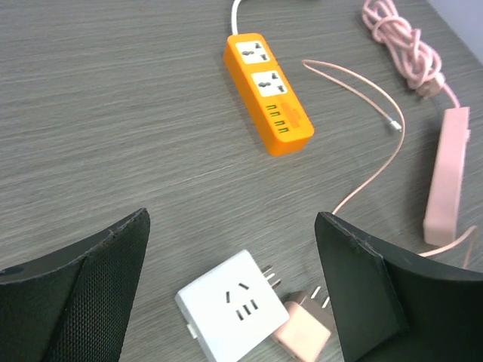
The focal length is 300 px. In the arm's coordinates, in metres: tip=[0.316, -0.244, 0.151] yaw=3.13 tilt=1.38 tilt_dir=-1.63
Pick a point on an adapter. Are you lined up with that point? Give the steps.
Adapter: pixel (238, 305)
Going straight down, the gripper lands at: (202, 273)
Error right in the picture ≈ 0.019 m
Error up in the picture ≈ -0.033 m
Picture right, in the arm's axes = (cos(yaw), sin(yaw)) = (cos(3.13), sin(3.13)) = (-1.000, 0.012)
Picture up, in the arm's axes = (-sin(yaw), cos(yaw)) = (-0.012, -1.000)
Move = error right × picture right + error up × picture up = 0.019 × (-1.000, 0.012) + (-0.033) × (-0.012, -1.000) = (-0.019, 0.033) m
New position = tip + move = (0.316, -0.244) + (-0.019, 0.033) = (0.297, -0.211) m
Length of the move = √((-0.019)² + 0.033²) = 0.038 m
Lined up (within 0.02 m)? 0.038 ≥ 0.02, so no
